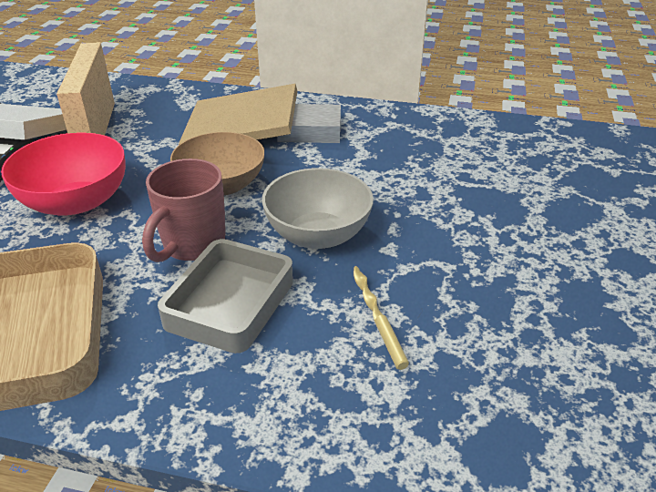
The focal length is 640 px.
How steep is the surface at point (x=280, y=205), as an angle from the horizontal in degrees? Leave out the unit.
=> 58
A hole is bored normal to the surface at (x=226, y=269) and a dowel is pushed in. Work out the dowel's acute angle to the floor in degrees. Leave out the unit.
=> 90
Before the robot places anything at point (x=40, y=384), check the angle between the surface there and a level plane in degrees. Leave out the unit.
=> 90
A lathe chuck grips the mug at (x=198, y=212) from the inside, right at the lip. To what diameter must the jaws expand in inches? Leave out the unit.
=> 2.6
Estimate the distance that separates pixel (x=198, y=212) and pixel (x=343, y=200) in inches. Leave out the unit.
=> 6.6
